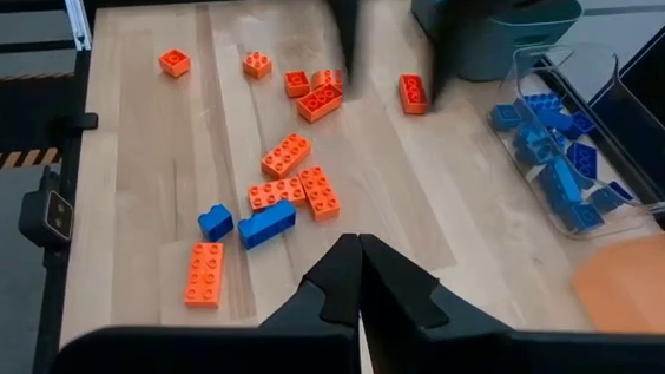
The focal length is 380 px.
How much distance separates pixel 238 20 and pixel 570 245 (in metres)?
0.607

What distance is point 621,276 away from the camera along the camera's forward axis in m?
0.460

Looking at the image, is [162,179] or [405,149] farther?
[405,149]

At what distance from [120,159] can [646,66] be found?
179.0cm

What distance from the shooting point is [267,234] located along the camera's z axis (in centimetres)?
42.5

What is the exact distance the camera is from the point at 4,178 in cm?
132.3

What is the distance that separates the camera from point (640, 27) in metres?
2.372

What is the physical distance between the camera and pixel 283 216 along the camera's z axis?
42.4 cm

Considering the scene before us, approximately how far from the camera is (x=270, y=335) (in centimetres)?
3.5

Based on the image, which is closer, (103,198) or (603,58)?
(103,198)

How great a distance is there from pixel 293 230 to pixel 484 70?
15.79 inches

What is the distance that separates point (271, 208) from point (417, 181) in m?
0.199

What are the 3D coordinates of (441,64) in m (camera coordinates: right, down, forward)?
(0.062, -0.070, 0.219)

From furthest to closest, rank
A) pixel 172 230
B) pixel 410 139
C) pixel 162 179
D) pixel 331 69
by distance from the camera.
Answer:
pixel 331 69
pixel 410 139
pixel 162 179
pixel 172 230

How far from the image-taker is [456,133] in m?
0.563

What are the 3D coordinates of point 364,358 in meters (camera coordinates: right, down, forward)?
(0.032, 0.169, 0.382)

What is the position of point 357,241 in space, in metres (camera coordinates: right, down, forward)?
(0.006, 0.014, 0.099)

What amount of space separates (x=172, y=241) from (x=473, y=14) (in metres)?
0.370

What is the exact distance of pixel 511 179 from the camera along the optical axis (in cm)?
52.7

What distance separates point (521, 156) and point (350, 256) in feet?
1.684

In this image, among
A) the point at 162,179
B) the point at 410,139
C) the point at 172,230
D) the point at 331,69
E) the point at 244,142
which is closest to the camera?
the point at 172,230

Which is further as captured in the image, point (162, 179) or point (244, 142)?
point (244, 142)

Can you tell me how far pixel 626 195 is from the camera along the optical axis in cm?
50.3
